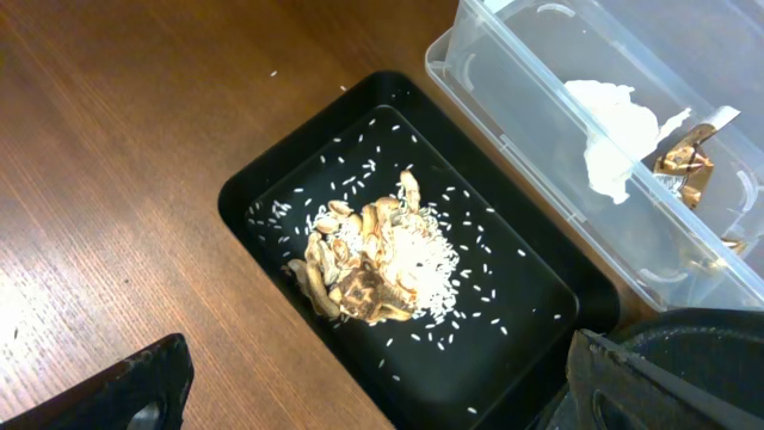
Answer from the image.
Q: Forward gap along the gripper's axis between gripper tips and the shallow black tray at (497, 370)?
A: Estimated 15.0 centimeters.
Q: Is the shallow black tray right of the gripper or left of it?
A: Right, that's it.
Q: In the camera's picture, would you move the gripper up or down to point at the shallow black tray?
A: Head down to aim at the shallow black tray.
